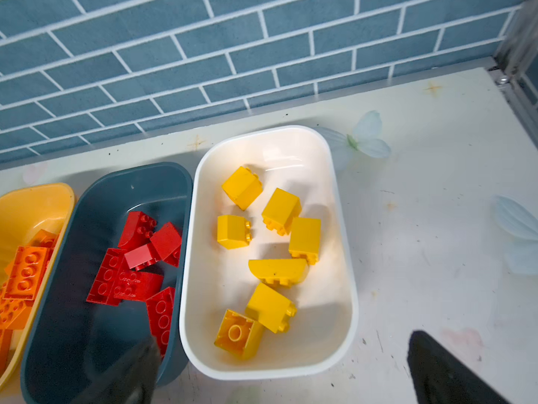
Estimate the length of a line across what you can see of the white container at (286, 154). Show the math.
Real span ≈ 24.6 cm
Edge pixels: (248, 134), (275, 377)
Span in the image = sqrt((275 - 248)^2 + (377 - 134)^2) = 244 px
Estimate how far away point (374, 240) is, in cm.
30.2
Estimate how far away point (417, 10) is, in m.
0.348
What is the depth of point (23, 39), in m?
0.346
